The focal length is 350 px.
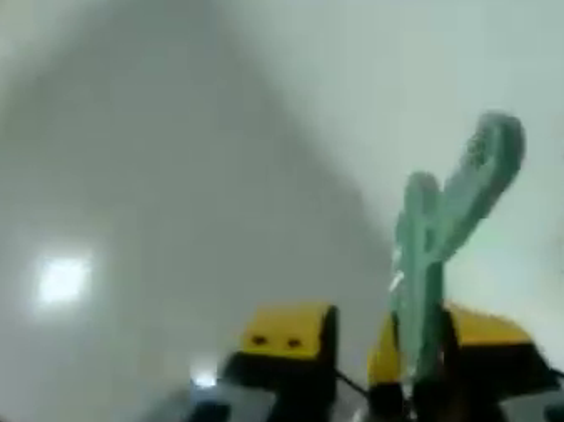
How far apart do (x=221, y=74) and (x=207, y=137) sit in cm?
29.1

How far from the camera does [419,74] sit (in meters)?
0.714

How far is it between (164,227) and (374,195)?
967 mm

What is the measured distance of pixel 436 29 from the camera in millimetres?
569

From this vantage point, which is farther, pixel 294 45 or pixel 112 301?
pixel 112 301

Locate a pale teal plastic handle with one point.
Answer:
[453, 222]

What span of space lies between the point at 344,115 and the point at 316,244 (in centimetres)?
86.5

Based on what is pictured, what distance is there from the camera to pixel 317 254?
188.4 cm

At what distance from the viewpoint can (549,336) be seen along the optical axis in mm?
1307

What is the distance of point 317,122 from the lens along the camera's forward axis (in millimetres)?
1419

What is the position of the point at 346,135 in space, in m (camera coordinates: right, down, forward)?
(0.243, -0.286, 1.296)

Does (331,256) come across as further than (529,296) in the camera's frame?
Yes

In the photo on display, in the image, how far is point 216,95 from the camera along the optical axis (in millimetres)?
1521

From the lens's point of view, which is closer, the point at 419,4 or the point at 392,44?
the point at 419,4

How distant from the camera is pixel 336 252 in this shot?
76.18 inches

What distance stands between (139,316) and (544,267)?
5.463ft

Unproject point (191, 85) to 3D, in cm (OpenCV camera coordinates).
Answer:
(-43.1, -52.4, 146.9)

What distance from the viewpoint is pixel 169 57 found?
1.402 m
